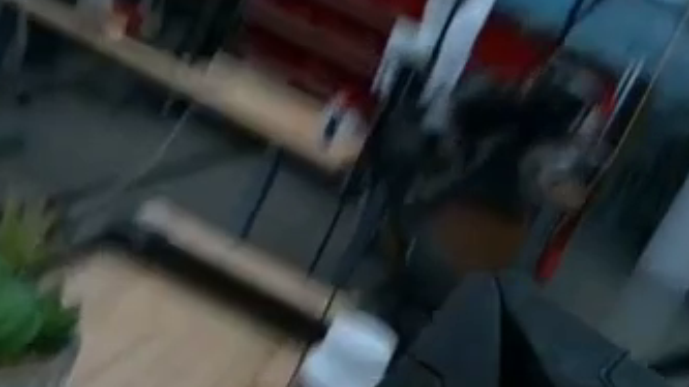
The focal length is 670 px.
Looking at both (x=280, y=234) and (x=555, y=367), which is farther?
(x=280, y=234)

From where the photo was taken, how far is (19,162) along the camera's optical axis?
3.087 meters

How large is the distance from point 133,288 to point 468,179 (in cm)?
43.3

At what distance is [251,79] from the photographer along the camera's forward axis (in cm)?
292.5

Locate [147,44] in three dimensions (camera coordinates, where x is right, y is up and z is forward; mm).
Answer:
(-724, 559, 2629)

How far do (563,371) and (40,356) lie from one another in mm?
415

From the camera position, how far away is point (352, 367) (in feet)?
1.623

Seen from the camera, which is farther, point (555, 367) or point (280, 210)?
point (280, 210)

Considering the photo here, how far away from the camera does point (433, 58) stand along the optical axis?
2.377 m

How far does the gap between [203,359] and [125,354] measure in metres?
0.081

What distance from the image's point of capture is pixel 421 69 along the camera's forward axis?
93.76 inches

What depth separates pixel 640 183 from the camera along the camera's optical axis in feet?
14.502

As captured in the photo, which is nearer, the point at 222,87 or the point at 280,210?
the point at 222,87

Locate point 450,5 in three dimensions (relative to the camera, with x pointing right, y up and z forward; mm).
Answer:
(397, 702, 2466)

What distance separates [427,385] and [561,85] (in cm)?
63.2

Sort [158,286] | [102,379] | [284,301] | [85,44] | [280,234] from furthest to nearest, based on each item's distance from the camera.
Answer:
[280,234] > [85,44] > [284,301] > [158,286] > [102,379]

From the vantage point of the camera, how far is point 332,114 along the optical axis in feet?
8.610

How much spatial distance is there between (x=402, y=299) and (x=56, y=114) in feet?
11.224

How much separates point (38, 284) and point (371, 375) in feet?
0.751

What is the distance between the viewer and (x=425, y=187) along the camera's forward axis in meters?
0.654

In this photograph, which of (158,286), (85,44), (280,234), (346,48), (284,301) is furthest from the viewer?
(346,48)

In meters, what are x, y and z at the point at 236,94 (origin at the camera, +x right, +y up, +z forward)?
(-0.383, 0.364, 2.532)

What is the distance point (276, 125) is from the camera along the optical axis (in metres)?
2.341
